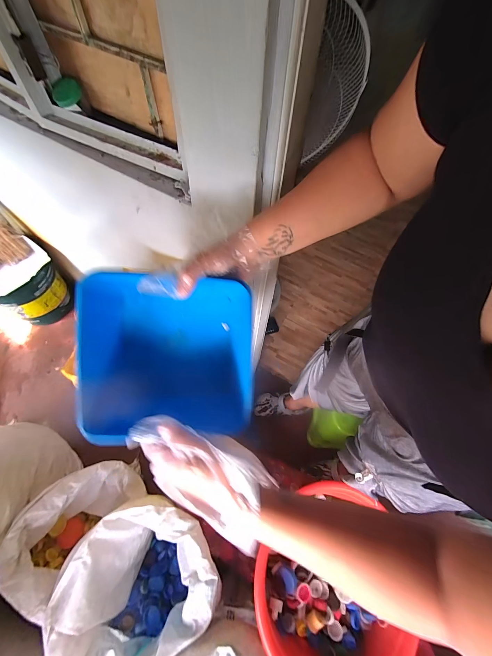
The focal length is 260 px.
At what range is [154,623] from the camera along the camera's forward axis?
763 millimetres

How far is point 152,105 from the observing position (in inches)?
16.40

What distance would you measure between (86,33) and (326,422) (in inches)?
45.03

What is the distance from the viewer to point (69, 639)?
0.55m

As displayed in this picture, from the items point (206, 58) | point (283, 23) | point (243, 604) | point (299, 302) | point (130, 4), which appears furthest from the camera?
point (299, 302)

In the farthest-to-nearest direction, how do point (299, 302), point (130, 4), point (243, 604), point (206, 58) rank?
point (299, 302) > point (243, 604) > point (130, 4) > point (206, 58)

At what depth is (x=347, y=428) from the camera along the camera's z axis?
93.0 centimetres

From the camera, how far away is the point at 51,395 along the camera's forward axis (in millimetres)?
1082

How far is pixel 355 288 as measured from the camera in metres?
1.46

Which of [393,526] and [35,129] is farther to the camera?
[35,129]

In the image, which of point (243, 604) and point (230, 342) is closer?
point (230, 342)

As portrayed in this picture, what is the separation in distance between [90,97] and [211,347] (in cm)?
49.9

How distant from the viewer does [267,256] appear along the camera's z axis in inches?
13.06

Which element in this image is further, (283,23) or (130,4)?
(130,4)

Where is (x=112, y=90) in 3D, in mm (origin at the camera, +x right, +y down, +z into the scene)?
(-224, -397, 440)

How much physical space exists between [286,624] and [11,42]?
120.4 cm

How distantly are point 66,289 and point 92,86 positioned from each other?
0.95m

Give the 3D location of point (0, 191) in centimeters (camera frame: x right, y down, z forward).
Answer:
(-78.1, -43.4, 83.6)

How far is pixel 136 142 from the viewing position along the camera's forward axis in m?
0.46

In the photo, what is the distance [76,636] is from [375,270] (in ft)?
5.80

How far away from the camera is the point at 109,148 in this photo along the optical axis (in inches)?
18.22

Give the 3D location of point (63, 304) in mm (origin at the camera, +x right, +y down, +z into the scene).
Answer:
(-832, -108, 1198)

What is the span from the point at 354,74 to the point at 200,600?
3.893ft
